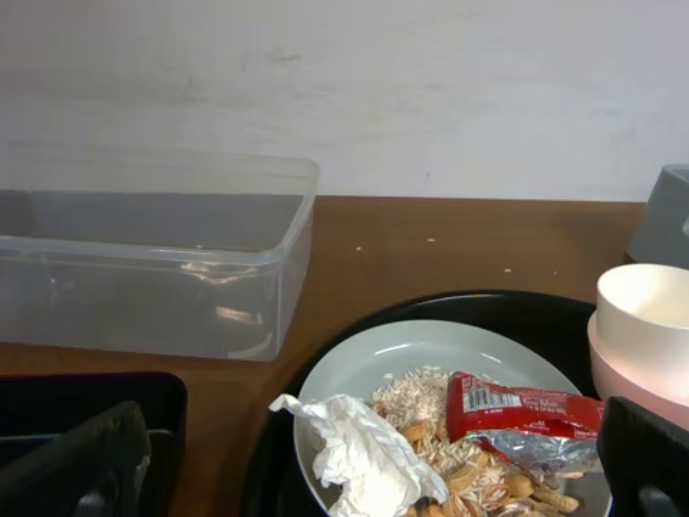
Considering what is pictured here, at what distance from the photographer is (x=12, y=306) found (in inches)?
13.30

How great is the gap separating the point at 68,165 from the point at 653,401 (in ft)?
1.810

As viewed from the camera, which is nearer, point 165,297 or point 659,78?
point 165,297

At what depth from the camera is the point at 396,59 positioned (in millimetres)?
548

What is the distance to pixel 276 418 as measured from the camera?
0.926 feet

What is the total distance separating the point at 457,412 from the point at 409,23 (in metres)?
0.446

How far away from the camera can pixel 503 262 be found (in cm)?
48.9

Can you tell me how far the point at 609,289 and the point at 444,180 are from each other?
0.353 m

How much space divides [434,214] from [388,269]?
15.2 cm

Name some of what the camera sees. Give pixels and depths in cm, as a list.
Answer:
- plate (391, 352): 34.5 cm

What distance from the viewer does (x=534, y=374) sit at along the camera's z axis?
1.057ft

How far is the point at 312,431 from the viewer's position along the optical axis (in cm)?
27.4

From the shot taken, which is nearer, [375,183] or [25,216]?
[25,216]

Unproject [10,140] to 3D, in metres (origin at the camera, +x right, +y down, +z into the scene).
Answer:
(-0.398, -0.142, 0.584)

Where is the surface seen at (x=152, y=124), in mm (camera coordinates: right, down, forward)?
(-230, -162, 579)

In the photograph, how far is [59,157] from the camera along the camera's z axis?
495 millimetres

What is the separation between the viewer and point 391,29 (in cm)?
53.2
